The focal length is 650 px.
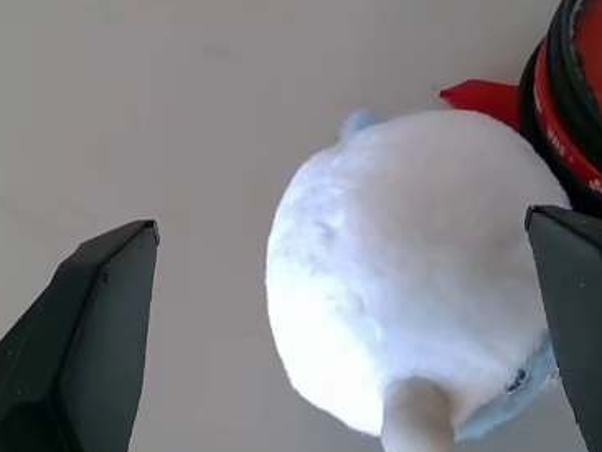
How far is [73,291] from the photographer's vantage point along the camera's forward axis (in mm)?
92

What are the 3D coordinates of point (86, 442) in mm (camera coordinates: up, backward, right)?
(-28, -83, -27)

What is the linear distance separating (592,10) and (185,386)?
0.19 m

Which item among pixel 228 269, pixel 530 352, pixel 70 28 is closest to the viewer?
pixel 530 352

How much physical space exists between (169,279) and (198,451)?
0.06m

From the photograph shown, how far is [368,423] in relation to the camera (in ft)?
0.46

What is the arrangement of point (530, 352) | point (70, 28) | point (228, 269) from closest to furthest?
point (530, 352), point (228, 269), point (70, 28)

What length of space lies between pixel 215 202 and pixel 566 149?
4.71 inches

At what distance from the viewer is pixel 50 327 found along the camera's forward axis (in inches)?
3.35

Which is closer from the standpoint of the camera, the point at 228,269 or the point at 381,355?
the point at 381,355

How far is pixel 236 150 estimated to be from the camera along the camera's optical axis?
0.821 feet

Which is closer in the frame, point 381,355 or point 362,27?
point 381,355

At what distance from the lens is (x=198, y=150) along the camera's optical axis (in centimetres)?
25.2

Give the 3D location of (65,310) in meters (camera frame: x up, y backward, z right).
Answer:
(-0.012, -0.088, -0.032)

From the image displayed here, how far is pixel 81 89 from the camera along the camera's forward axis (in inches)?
11.26

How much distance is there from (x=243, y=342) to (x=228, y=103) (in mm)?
113

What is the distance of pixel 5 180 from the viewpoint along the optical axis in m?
0.25

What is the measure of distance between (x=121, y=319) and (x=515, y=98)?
0.18 meters

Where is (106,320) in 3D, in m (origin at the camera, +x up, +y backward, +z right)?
(-0.014, -0.095, -0.028)

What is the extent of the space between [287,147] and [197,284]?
67 mm

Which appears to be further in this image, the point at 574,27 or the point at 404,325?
the point at 574,27

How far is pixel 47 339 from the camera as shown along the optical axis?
0.273ft

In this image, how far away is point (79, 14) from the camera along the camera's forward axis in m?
0.33
